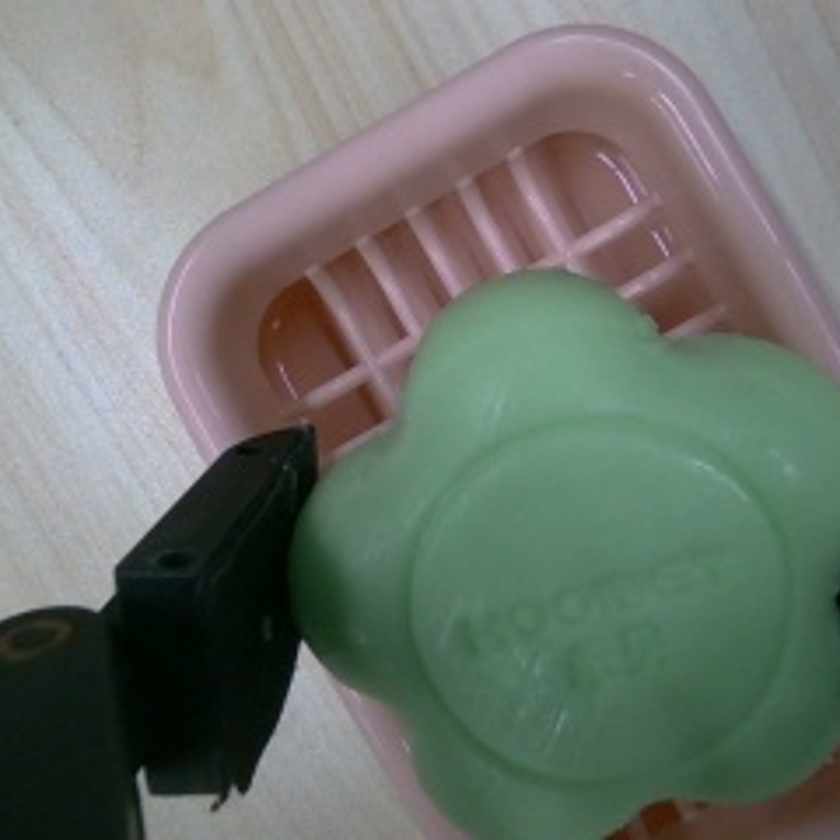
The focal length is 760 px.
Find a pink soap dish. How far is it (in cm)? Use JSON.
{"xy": [561, 162], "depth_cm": 11.2}
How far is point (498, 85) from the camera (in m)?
0.101
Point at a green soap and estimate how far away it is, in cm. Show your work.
Location: (575, 544)
Endpoints: (298, 534), (838, 586)
Span in pixels = √((838 − 298)² + (586 − 534)²) = 542 px
Actual span ≈ 5.4 cm
Depth = focal length × actual span ÷ span in pixels = 760 × 5.4 ÷ 542 = 7.6 cm
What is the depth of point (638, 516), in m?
0.069
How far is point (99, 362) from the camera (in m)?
0.139
